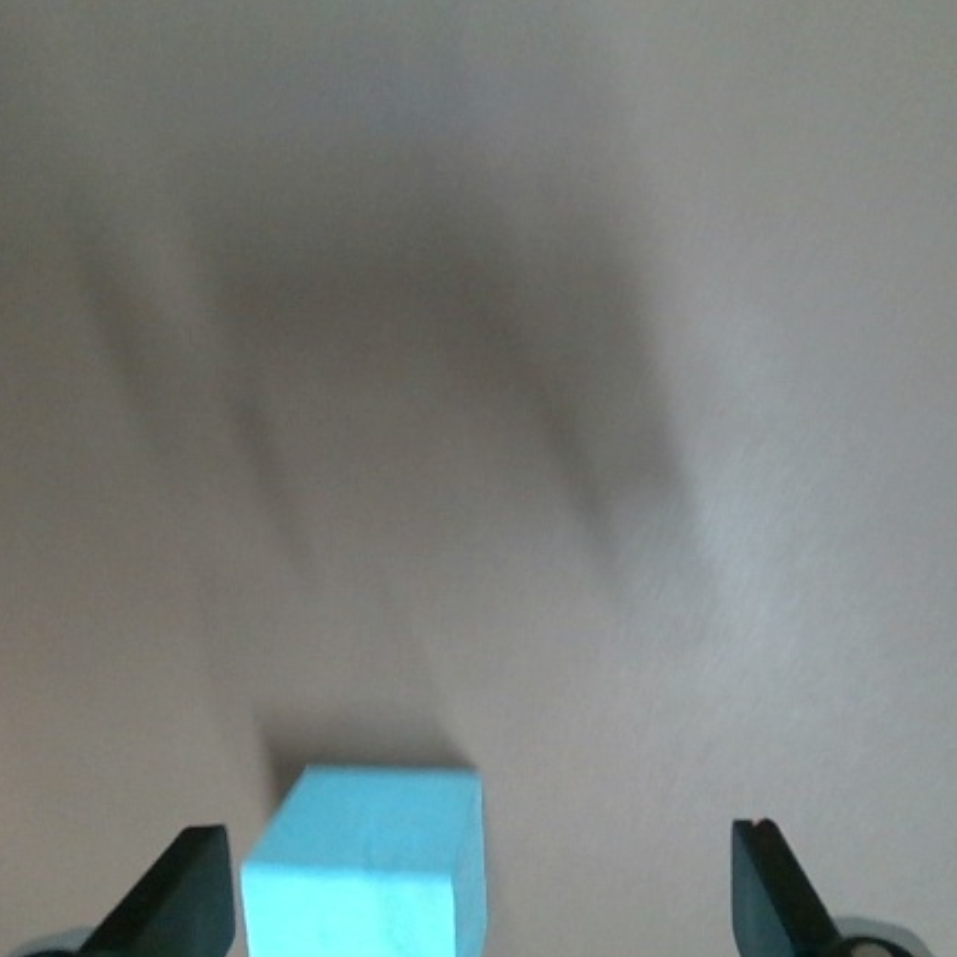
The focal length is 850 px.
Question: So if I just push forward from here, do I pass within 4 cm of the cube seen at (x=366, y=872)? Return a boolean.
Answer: False

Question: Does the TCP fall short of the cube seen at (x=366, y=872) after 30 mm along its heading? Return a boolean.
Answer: True

